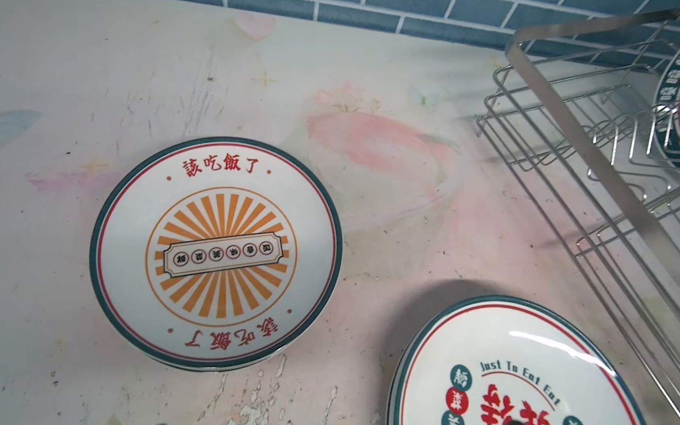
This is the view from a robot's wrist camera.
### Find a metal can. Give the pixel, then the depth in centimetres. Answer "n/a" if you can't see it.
n/a

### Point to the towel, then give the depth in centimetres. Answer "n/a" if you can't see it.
n/a

### Point to a sunburst plate, then give the depth in centimetres. Answer "n/a" if you can't see it.
(216, 254), 25.7 centimeters

### Depth of pixel (457, 84) from the viewer, in centimetres?
46.6

